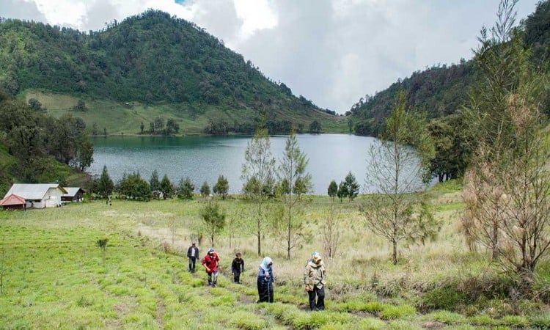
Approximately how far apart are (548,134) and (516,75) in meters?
2.13

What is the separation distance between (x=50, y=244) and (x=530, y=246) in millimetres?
31555

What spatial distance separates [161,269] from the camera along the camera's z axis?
725 inches

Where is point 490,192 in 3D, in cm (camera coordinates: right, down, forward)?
(627, 80, 977)

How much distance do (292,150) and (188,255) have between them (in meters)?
8.79

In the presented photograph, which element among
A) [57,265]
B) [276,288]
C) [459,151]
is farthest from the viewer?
[459,151]

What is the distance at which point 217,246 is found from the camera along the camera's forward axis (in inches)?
1041

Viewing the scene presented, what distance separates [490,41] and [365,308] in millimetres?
9748

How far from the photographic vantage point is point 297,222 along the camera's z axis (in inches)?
854

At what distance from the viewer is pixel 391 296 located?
1086cm

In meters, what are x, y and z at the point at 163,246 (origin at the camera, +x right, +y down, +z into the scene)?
(-8.39, 6.18, 25.42)

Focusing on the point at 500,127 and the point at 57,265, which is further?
the point at 57,265

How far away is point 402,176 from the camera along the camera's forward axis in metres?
17.1

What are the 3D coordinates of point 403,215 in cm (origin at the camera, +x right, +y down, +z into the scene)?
(643, 255, 1681)

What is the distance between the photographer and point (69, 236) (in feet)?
102

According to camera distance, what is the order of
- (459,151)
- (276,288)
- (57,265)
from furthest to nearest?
(459,151) > (57,265) > (276,288)

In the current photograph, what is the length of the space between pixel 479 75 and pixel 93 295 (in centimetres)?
1687

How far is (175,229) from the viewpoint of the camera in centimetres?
3512

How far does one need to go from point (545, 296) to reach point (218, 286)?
448 inches

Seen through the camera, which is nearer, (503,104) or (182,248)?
(503,104)

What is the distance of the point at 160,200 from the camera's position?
246 ft

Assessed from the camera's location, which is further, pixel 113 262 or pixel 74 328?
pixel 113 262

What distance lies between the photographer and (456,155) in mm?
56344
